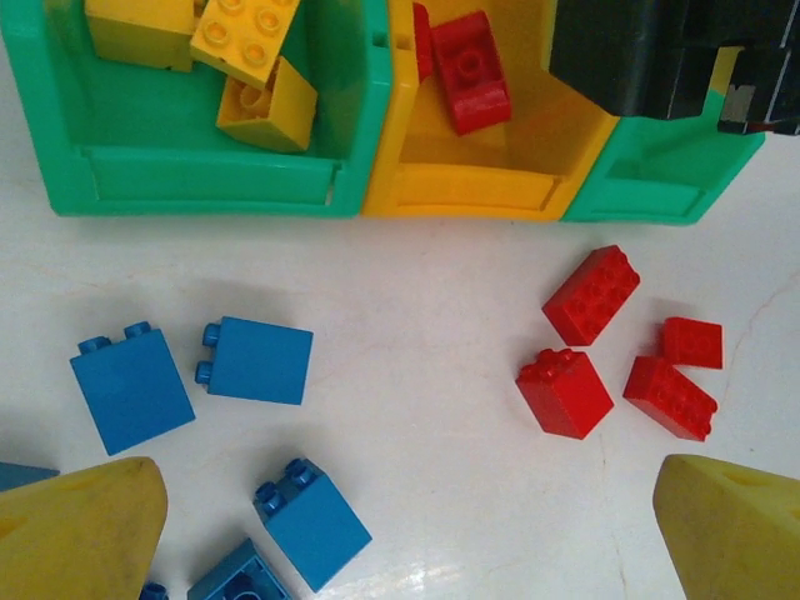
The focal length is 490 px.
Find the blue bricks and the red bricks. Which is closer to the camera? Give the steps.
Blue bricks: pixel (255, 360), depth ≈ 20.2 cm
Red bricks: pixel (565, 391), depth ≈ 26.8 cm
Comparison: 20.2 < 26.8
Answer: blue bricks
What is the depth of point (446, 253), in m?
0.28
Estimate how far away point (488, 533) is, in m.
0.28
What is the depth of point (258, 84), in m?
0.21
